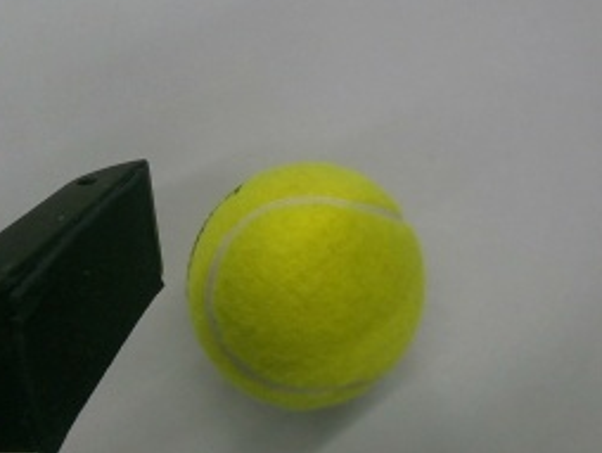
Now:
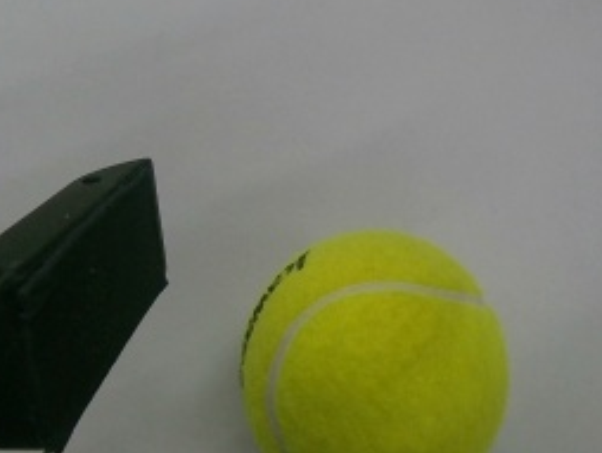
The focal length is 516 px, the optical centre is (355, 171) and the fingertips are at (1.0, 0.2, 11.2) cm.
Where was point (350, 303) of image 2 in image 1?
[275, 214]
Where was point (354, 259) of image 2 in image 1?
[281, 180]
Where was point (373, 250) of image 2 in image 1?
[299, 173]
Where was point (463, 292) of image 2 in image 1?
[379, 207]
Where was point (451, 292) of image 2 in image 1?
[367, 206]
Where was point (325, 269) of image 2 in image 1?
[256, 190]
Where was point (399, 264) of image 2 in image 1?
[320, 183]
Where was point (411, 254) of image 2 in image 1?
[332, 176]
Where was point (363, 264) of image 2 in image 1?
[288, 183]
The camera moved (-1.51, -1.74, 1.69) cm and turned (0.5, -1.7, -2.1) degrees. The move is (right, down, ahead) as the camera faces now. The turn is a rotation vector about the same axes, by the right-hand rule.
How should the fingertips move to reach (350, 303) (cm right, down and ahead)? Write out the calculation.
In image 1: (275, 214)
Lens distortion: small
Corrected for the turn = (275, 214) rotated by (-0.5, 1.7, 2.1) degrees = (289, 216)
Disparity in y = 216 - 303 = -87 px
Pixels from centre = 216 - 171 = 45 px
Depth = (focal length * move down - pixels from centre * move ahead) / disparity = (516 * (-1.74) - 45 * 1.69) / (-87) = (-897.84 - 76.05) / (-87) = -973.89 / (-87) = 11.2 cm
Right of the camera = (x - centre x) * depth / focal length = (350 - 355) * 11.2 / 516 = -0.1 cm
Down from the camera = (y - centre y) * depth / focal length = (303 - 171) * 11.2 / 516 = 2.9 cm
From the fingertips = (right, down, depth) - fingertips = (-0.1, 2.9, 11.2) - (1.0, 0.2, 11.2) = (-1.1, 2.7, 0.0) cm
Is that point where the fingertips would close? no
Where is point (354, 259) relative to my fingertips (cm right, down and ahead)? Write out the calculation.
In image 1: (281, 180)
Lens distortion: small
Corrected for the turn = (281, 180) rotated by (-0.5, 1.7, 2.1) degrees = (296, 182)
Disparity in y = 182 - 259 = -77 px
Pixels from centre = 182 - 171 = 11 px
Depth = (focal length * move down - pixels from centre * move ahead) / disparity = (516 * (-1.74) - 11 * 1.69) / (-77) = (-897.84 - 18.59) / (-77) = -916.43 / (-77) = 11.9 cm
Right of the camera = (x - centre x) * depth / focal length = (354 - 355) * 11.9 / 516 = 0.0 cm
Down from the camera = (y - centre y) * depth / focal length = (259 - 171) * 11.9 / 516 = 2.0 cm
From the fingertips = (right, down, depth) - fingertips = (0.0, 2.0, 11.9) - (1.0, 0.2, 11.2) = (-1.0, 1.8, 0.7) cm
Is that point where the fingertips would close? no
